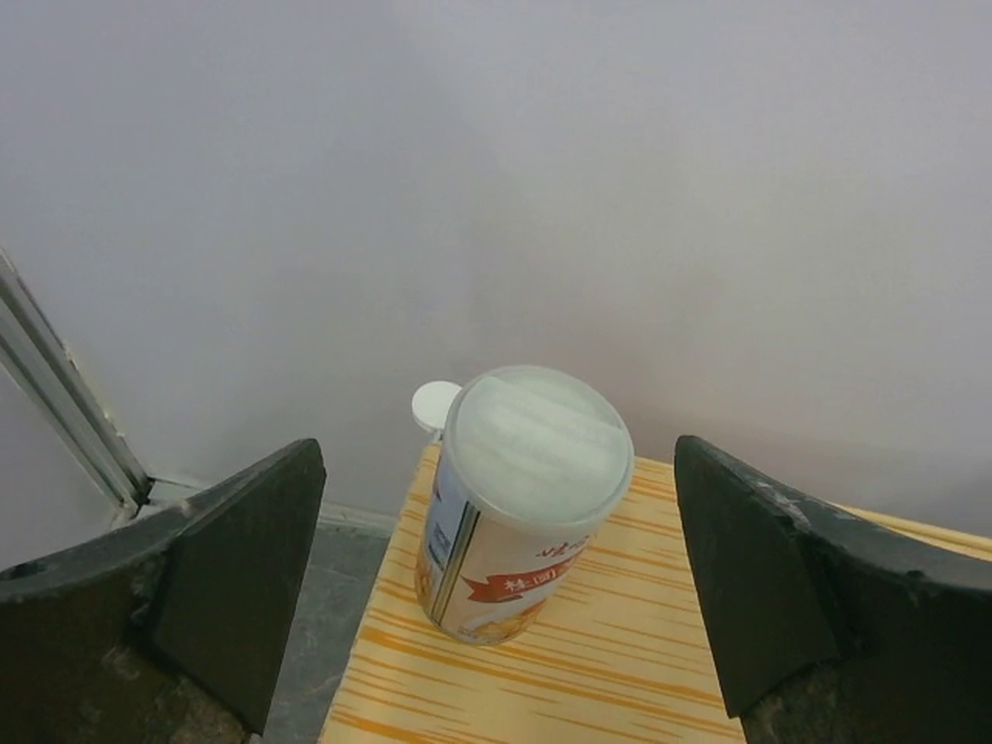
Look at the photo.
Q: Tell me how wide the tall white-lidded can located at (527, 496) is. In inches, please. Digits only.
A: 2.5
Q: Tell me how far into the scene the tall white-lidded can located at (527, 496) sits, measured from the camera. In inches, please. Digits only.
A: 7.8
